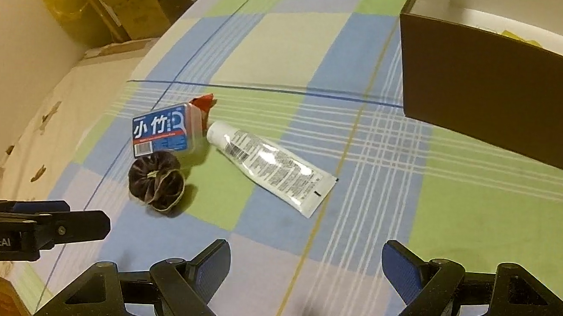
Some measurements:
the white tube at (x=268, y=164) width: 4.2 cm
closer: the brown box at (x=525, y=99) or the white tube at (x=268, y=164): The brown box
